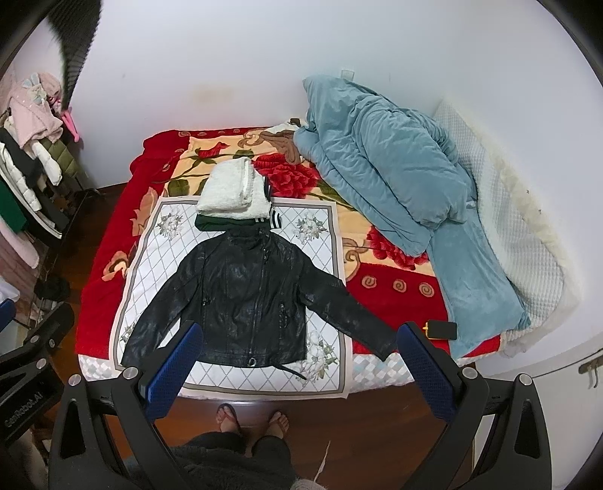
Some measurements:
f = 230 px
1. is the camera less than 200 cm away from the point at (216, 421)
yep
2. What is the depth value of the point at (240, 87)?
112.4 cm
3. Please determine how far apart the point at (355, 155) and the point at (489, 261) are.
83.5 cm
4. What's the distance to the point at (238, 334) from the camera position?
69.9 cm
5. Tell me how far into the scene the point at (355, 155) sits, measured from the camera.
100.4 cm
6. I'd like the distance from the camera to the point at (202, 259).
83.7 cm
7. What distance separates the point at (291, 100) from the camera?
124.6 cm
